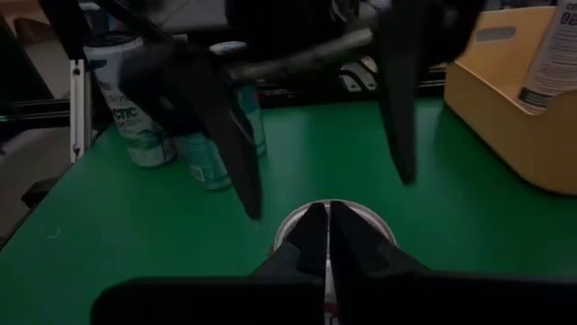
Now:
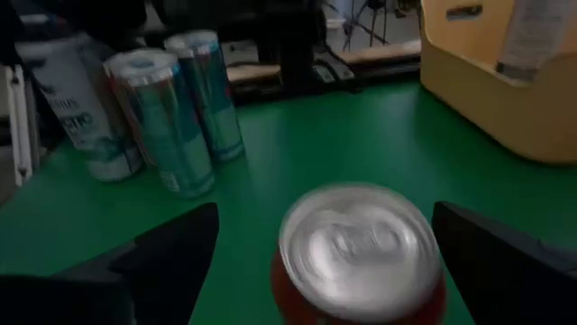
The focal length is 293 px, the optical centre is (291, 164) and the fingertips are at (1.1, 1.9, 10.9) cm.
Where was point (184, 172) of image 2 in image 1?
[211, 167]
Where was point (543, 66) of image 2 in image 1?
[552, 100]
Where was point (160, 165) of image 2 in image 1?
[190, 158]
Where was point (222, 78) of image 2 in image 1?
[252, 86]
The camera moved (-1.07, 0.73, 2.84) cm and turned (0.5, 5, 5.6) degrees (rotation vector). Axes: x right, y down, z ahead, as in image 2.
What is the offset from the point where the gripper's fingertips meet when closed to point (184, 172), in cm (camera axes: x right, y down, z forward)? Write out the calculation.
Same point in image 1: (211, 167)
Lens distortion: small
Corrected for the turn = (211, 167) rotated by (-0.5, -5, -5.6) degrees = (184, 179)
Shift in y = 179 - 172 = 7 px, too small to triangulate
Estimated depth: about 28.3 cm
Right of the camera = (x - centre x) * depth / focal length = (184 - 291) * 28.3 / 293 = -10.3 cm
Down from the camera = (y - centre y) * depth / focal length = (172 - 164) * 28.3 / 293 = 0.8 cm
From the fingertips = (right, down, depth) - fingertips = (-10.3, 0.8, 28.3) - (1.1, 1.9, 10.9) = (-11.4, -1.1, 17.4) cm
Between the fingers? no
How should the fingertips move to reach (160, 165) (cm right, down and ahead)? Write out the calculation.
Same point in image 1: (190, 158)
Lens distortion: small
Corrected for the turn = (190, 158) rotated by (-0.5, -5, -5.6) degrees = (160, 172)
Shift in y = 172 - 165 = 7 px, too small to triangulate
Estimated depth: about 27.9 cm
Right of the camera: about -12.6 cm
Down from the camera: about 0.2 cm
From the fingertips = (right, down, depth) - fingertips = (-12.6, 0.2, 27.9) - (1.1, 1.9, 10.9) = (-13.7, -1.7, 17.0) cm
Between the fingers? no
